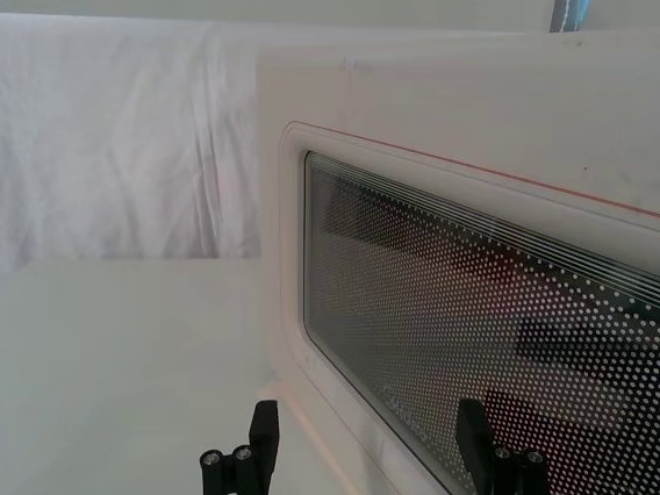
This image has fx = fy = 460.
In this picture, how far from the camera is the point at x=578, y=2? As far as I can tell, the point at x=578, y=2 is 84.0 centimetres from the camera.
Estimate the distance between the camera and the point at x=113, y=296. The point at x=113, y=296 lies at roughly 52.9 centimetres from the camera.
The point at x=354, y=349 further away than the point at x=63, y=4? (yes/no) no
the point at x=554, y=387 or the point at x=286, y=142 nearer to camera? Of the point at x=554, y=387 and the point at x=286, y=142, the lower depth value goes to the point at x=554, y=387.
